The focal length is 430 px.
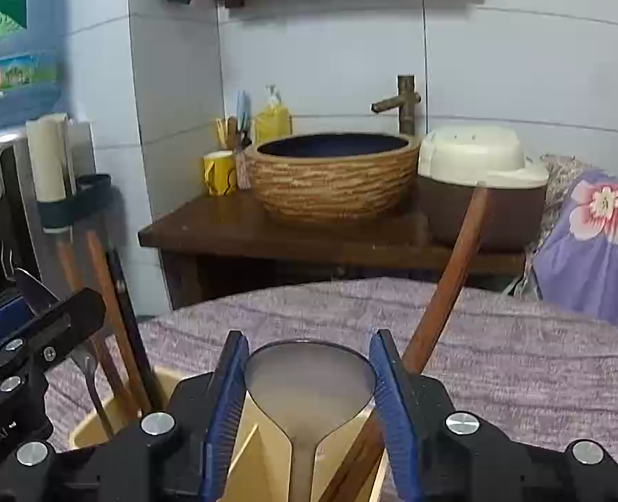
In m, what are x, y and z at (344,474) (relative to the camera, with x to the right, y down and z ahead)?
(0.016, 0.101, 0.176)

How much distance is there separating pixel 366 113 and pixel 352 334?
30.10 inches

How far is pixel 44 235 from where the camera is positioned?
792 mm

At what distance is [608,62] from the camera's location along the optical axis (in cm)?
83.9

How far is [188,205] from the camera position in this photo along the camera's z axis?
1.053m

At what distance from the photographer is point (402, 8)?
3.147 ft

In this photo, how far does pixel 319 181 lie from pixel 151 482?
2.361 ft

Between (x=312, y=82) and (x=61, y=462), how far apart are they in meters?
1.155

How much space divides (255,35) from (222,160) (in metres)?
0.377

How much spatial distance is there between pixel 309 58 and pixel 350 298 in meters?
0.774

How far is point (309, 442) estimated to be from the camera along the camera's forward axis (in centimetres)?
11.2

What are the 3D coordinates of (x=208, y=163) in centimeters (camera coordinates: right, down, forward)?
(-26.5, -23.0, 109.4)

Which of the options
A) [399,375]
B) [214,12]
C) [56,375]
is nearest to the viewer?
[399,375]

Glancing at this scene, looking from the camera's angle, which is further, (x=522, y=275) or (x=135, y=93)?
(x=135, y=93)

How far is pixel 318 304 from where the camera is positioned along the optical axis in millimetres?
566

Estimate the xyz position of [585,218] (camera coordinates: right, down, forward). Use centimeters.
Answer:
(46.8, -5.0, 61.9)

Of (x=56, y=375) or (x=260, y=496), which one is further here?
(x=56, y=375)

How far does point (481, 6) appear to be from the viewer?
896 millimetres

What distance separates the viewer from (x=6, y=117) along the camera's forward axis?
734mm

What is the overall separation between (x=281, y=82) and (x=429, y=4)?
459 millimetres

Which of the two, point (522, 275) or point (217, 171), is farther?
point (217, 171)

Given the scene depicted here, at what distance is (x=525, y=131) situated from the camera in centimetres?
99.0

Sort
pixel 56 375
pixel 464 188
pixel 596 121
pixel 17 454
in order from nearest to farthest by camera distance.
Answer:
pixel 17 454 → pixel 56 375 → pixel 464 188 → pixel 596 121
